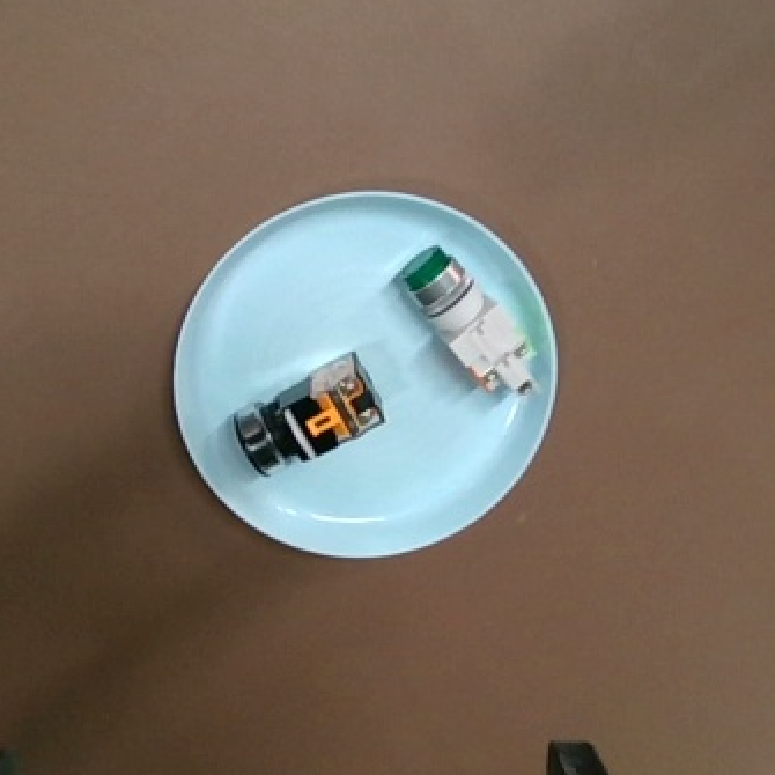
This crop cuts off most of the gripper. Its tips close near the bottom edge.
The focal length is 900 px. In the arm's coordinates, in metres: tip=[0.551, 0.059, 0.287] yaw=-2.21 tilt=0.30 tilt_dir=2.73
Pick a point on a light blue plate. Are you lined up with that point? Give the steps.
Light blue plate: at (304, 294)
Going straight down, the gripper lands at: (281, 333)
Offset right in the image ≈ 0.011 m
Offset up in the image ≈ 0.018 m
Image right, in the arm's axes = (cos(yaw), sin(yaw)) = (cos(-2.21), sin(-2.21)) = (-0.597, -0.803)
Image up, in the arm's axes = (-sin(yaw), cos(yaw)) = (0.803, -0.597)
Move = offset right × image right + offset up × image up = 0.011 × (-0.597, -0.803) + 0.018 × (0.803, -0.597) = (0.008, -0.020) m
New position = tip + move = (0.551, 0.059) + (0.008, -0.020) = (0.559, 0.039) m
Distance to move = √(0.008² + (-0.020)²) = 0.022 m
Lined up (within 0.02 m)? 0.022 ≥ 0.02, so no
